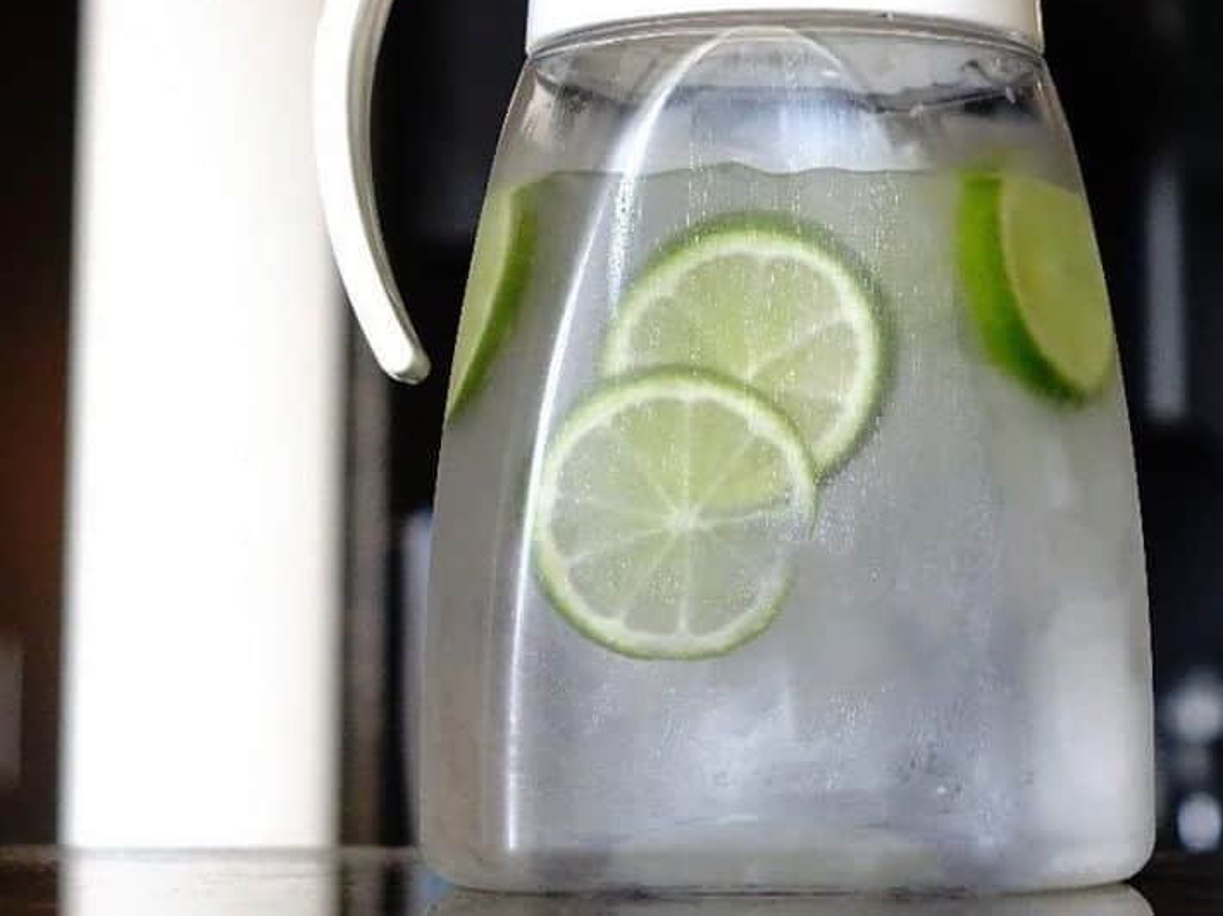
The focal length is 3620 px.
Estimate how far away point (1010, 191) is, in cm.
72.6
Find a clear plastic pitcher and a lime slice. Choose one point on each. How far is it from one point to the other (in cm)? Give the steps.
Clear plastic pitcher: pixel (777, 407), depth ≈ 69.0 cm
Lime slice: pixel (763, 322), depth ≈ 69.5 cm
Offset across the image ≈ 1.6 cm
Depth offset = 69.5 − 69.0 = 0.5 cm
Straight-line distance = √(offset across the image² + depth offset²) = √(1.6² + 0.5²) = 1.7 cm
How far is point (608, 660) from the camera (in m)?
0.69
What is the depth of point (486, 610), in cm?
70.4
